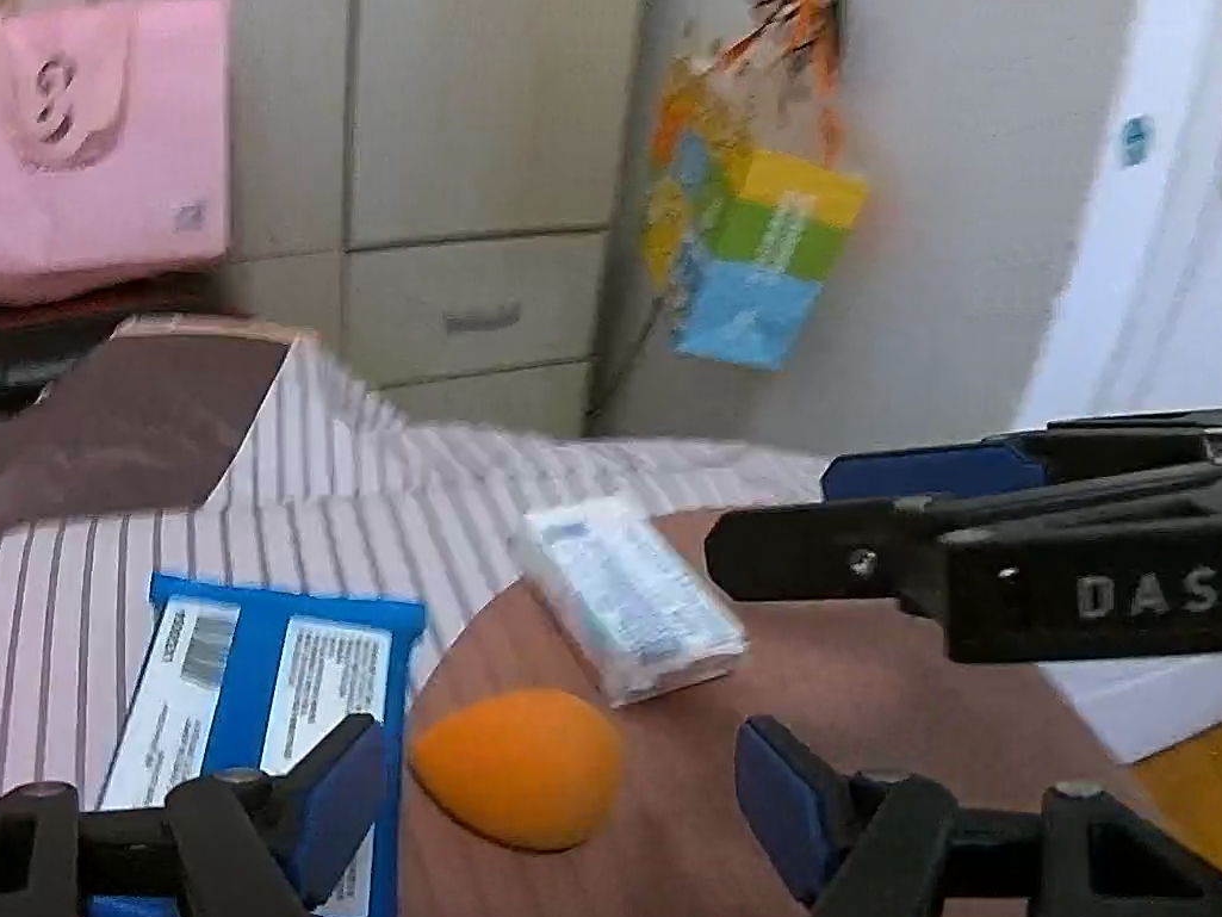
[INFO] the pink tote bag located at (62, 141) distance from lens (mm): 647
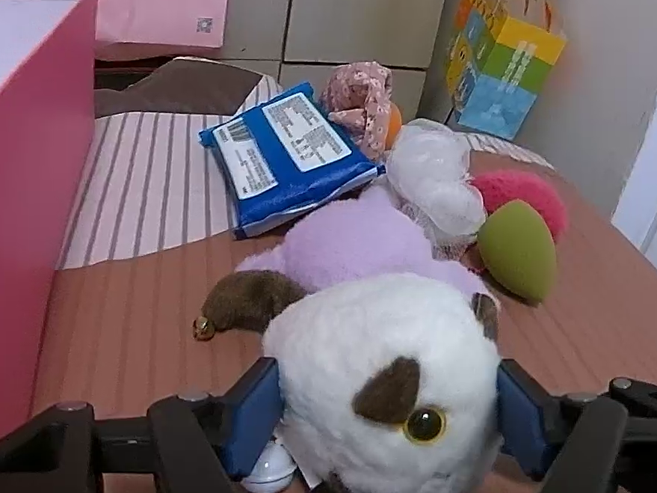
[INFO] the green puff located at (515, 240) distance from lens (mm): 286
